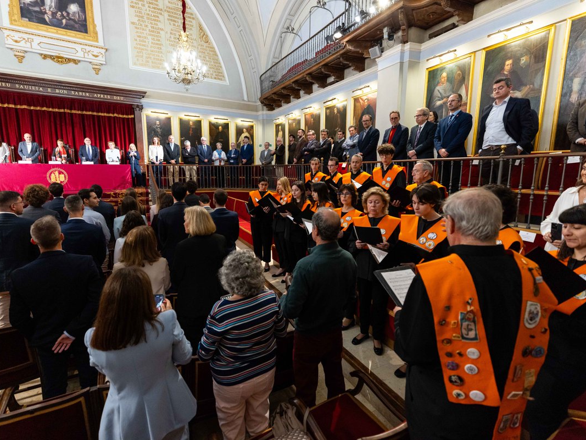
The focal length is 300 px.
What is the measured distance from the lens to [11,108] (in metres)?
10.6

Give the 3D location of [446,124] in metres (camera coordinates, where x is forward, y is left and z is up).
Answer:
(5.36, -2.73, 1.71)

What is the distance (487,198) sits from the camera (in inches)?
44.7

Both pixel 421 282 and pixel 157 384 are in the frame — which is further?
pixel 157 384

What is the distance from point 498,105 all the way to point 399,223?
10.6 ft

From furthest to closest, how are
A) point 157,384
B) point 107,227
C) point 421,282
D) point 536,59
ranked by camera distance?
point 536,59 > point 107,227 > point 157,384 > point 421,282

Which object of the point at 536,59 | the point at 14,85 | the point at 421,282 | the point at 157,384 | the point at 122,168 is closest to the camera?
the point at 421,282

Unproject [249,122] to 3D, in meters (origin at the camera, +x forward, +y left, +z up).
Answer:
(15.64, 2.30, 5.14)

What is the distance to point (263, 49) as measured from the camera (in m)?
15.0

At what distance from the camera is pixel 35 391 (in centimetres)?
271

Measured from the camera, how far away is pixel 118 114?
40.6 feet

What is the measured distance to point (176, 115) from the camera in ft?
44.5

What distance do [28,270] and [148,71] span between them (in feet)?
45.0

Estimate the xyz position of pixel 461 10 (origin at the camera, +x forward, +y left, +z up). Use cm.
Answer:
(649, -363, 450)

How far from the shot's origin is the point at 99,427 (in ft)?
4.96

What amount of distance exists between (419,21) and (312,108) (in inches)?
220

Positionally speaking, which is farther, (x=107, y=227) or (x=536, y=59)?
(x=536, y=59)

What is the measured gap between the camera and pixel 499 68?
20.4 feet

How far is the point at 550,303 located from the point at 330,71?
1094 cm

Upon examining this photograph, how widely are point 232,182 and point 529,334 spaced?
12479 mm

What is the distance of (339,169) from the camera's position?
24.8ft

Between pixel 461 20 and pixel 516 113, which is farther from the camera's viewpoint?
pixel 461 20

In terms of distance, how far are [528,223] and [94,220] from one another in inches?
222
